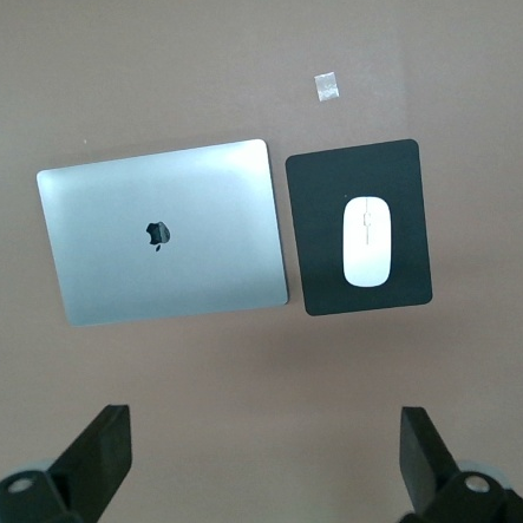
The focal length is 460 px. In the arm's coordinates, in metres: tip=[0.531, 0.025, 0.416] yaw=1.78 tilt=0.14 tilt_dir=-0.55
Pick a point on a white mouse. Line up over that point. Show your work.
White mouse: pixel (366, 248)
Where the gripper would land: (320, 230)
Gap right in the picture ≈ 0.057 m
Gap up in the picture ≈ -0.023 m
Picture right, in the arm's axes = (cos(yaw), sin(yaw)) = (cos(1.78), sin(1.78)) = (-0.208, 0.978)
Picture up, in the arm's axes = (-sin(yaw), cos(yaw)) = (-0.978, -0.208)
Move = gap right × picture right + gap up × picture up = 0.057 × (-0.208, 0.978) + (-0.023) × (-0.978, -0.208) = (0.011, 0.061) m
New position = tip + move = (0.531, 0.025) + (0.011, 0.061) = (0.542, 0.086) m
Length of the move = √(0.011² + 0.061²) = 0.062 m
Lined up before moving (within 0.02 m)? 0.062 ≥ 0.02, so no
